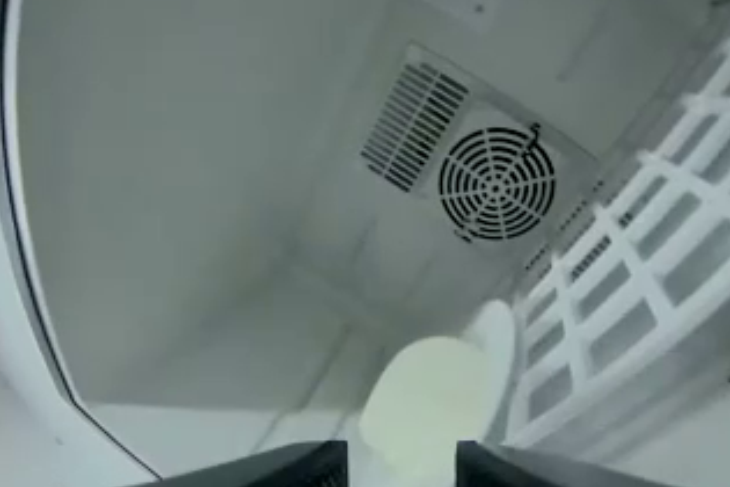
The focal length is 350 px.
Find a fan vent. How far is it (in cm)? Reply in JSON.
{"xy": [494, 172], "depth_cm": 21.8}
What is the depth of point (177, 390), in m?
0.200
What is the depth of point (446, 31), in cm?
19.4
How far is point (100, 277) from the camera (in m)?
0.139
